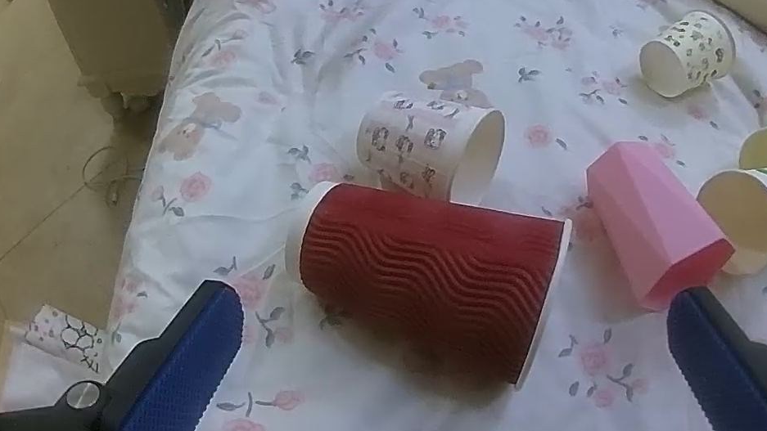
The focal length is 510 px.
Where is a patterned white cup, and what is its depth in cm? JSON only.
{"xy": [430, 151], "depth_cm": 28.0}
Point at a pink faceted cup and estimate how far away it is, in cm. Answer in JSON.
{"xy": [656, 237], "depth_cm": 26.1}
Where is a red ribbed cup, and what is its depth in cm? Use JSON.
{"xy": [430, 286], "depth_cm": 21.6}
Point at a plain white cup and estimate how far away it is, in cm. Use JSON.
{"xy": [758, 217], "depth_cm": 27.1}
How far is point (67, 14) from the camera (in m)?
0.703
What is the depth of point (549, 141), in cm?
36.9
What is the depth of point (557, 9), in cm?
48.7
